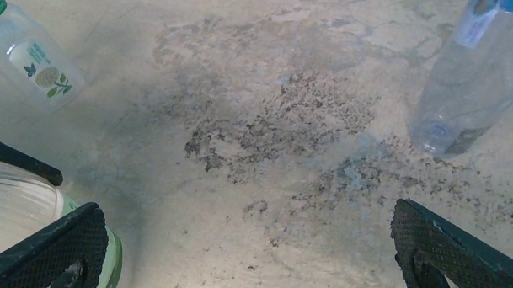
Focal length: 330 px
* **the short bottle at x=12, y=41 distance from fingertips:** 30.4 cm.
